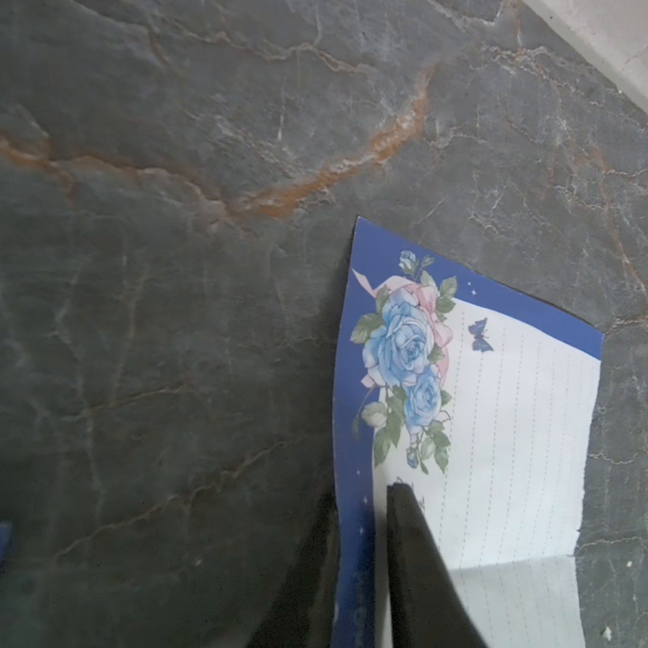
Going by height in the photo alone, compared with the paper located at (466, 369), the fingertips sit lower.
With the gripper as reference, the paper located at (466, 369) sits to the right.
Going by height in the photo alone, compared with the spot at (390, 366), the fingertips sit lower.
